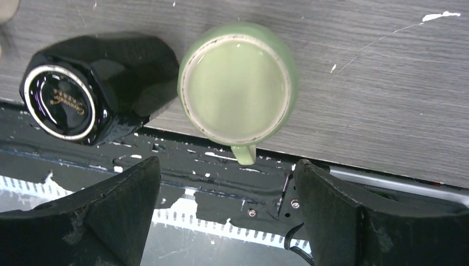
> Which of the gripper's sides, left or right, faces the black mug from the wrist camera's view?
left
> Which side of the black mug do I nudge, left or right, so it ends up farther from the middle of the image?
right
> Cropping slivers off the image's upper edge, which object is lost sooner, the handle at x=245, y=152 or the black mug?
the black mug
